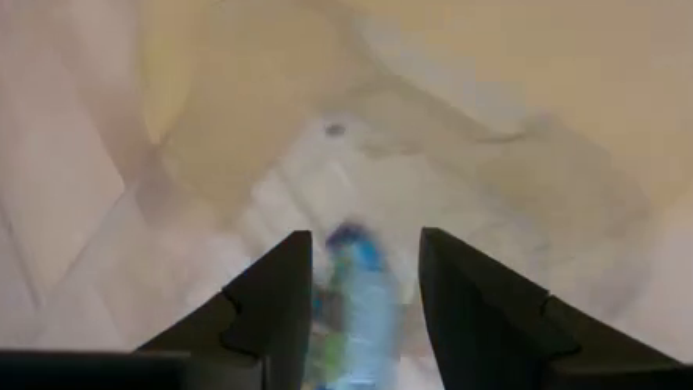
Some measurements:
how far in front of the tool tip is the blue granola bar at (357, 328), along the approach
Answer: Approx. 10.2 cm.
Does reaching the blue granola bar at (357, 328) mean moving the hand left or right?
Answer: My answer: right.
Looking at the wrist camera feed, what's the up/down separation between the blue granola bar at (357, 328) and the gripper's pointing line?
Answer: Looks like 9.8 cm down.
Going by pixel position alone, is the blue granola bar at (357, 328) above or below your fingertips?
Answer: In the shot, the blue granola bar at (357, 328) is below the fingertips.
